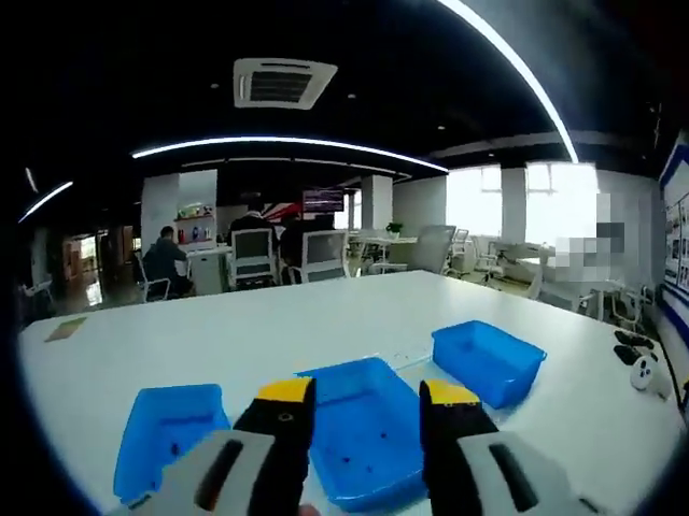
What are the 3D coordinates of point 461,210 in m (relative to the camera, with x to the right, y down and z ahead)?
(2.263, -1.564, 4.599)

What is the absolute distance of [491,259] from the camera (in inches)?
151.37

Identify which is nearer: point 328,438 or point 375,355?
point 328,438

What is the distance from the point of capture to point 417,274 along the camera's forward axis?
109.0 centimetres

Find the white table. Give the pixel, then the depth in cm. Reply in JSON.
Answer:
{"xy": [268, 333], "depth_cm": 46.3}

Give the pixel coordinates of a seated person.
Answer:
(163,261)

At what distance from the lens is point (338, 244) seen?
221.4 cm

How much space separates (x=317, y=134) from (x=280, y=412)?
3.979 m

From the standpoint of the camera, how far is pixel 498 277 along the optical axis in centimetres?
402.5

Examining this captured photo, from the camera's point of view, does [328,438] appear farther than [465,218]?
No

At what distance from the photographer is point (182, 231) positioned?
8.949 feet

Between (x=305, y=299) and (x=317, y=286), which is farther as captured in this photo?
(x=317, y=286)

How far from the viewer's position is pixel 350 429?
0.729 feet

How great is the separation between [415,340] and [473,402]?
386mm

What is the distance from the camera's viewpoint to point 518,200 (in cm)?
356.9

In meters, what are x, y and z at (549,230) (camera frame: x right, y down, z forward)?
(3.626, -0.942, 3.167)

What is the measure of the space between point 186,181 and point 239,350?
3976 mm

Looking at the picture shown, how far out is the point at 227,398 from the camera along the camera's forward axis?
0.250 m

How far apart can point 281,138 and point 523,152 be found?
170.50 inches
